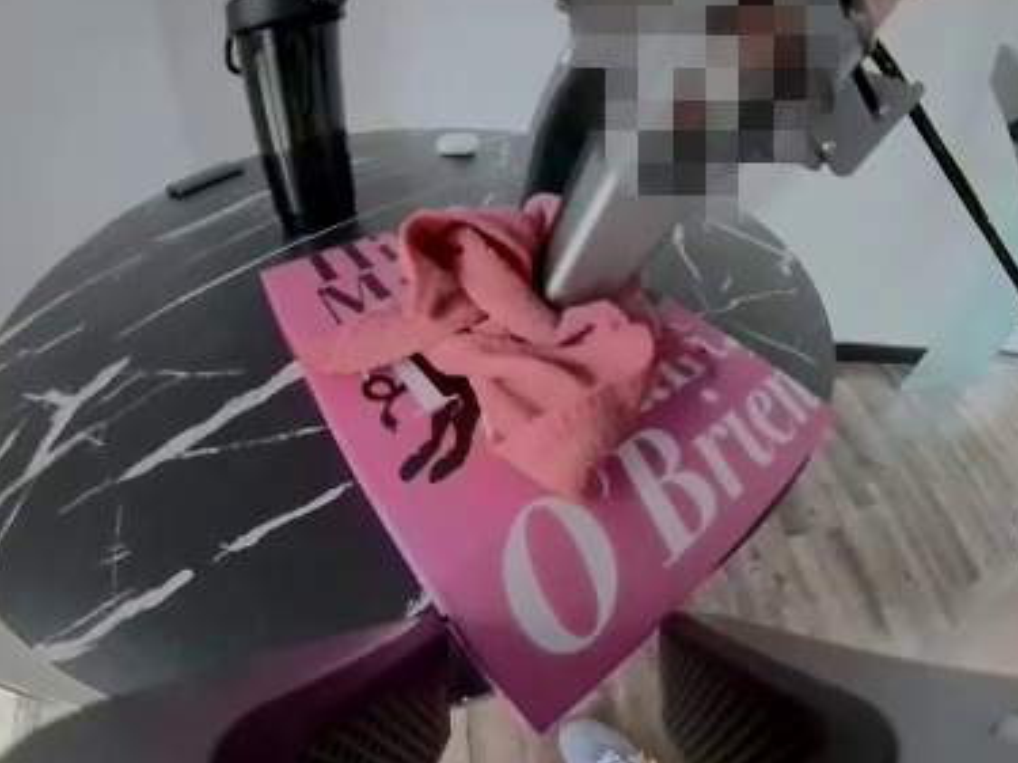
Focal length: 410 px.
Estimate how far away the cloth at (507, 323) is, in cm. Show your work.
Actual size ≈ 8.1 cm
Opposite edges: (402, 270), (649, 395)
Size in the image = √((649 - 402)² + (395 - 270)²) = 277 px
Depth = focal length × actual size / size in the image = 410 × 8.1 / 277 = 12.0 cm
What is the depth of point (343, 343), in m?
0.14
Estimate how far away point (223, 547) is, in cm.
12.4
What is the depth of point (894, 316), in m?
1.41
